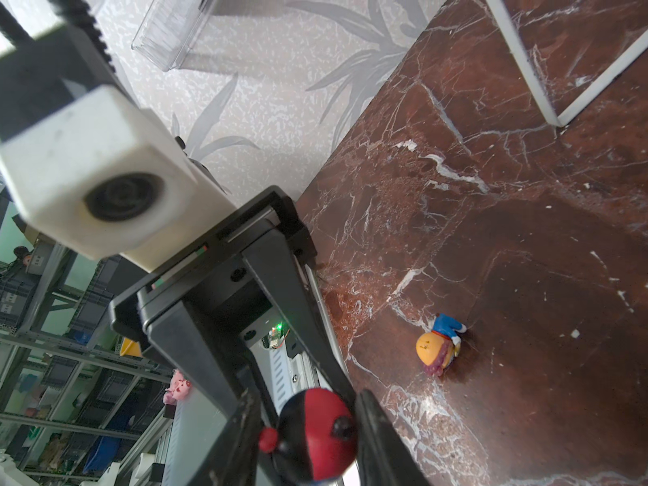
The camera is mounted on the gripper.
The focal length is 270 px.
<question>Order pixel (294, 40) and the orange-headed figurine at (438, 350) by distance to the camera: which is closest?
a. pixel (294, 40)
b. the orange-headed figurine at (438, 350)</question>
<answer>b. the orange-headed figurine at (438, 350)</answer>
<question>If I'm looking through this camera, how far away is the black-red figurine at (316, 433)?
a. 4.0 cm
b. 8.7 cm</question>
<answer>b. 8.7 cm</answer>
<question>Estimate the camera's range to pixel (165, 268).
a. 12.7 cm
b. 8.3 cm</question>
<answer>a. 12.7 cm</answer>
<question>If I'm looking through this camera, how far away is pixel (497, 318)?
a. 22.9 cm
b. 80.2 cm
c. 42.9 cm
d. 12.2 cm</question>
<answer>a. 22.9 cm</answer>
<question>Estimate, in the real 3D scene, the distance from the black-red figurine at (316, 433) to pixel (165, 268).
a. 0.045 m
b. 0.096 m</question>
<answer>b. 0.096 m</answer>
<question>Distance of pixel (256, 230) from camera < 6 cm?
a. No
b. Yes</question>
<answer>a. No</answer>
